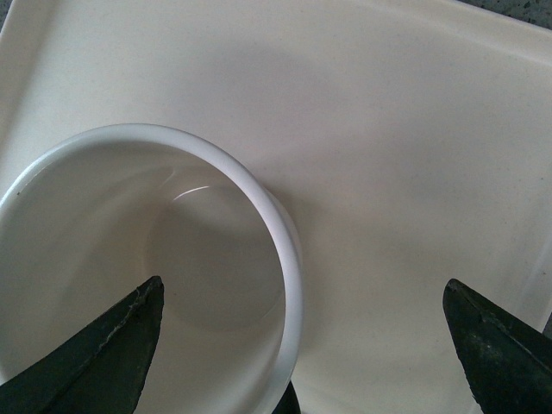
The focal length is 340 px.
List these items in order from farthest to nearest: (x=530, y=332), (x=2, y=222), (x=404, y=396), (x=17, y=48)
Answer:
(x=17, y=48) > (x=404, y=396) > (x=2, y=222) > (x=530, y=332)

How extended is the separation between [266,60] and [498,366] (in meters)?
0.162

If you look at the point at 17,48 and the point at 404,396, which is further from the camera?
the point at 17,48

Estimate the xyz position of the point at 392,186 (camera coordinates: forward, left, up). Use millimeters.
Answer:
(169, -57, 12)

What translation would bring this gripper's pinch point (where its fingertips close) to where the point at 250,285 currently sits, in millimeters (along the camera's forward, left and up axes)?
(73, 21, -15)

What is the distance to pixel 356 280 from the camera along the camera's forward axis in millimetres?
169

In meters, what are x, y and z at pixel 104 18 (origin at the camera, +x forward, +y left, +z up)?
(0.190, 0.096, 0.108)

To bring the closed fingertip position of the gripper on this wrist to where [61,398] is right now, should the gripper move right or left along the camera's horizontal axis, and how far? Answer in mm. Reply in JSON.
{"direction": "left", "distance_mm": 45}

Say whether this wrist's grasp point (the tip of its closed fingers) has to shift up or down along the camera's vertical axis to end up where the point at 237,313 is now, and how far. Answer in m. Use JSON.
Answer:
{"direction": "down", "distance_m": 0.029}

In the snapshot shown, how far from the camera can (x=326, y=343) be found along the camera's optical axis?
169 millimetres

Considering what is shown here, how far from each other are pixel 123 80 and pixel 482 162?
0.191 m

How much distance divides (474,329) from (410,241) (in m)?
0.084

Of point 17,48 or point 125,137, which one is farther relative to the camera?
point 17,48

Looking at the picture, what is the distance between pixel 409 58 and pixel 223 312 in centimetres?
15.8

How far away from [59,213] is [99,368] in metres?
0.063

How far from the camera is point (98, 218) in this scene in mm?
132

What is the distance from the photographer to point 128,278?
162 mm

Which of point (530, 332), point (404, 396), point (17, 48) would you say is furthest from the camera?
point (17, 48)

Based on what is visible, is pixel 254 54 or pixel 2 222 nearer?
pixel 2 222

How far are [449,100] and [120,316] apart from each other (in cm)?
17.0

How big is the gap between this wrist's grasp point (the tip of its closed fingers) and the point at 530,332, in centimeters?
5.5

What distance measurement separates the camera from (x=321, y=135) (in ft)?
0.570

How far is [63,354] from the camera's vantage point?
67mm

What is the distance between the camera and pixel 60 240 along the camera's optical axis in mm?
116

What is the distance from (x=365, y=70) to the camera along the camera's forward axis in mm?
172

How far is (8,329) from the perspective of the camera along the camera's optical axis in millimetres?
100

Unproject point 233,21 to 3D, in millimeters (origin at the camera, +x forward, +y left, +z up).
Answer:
(181, 23, 101)
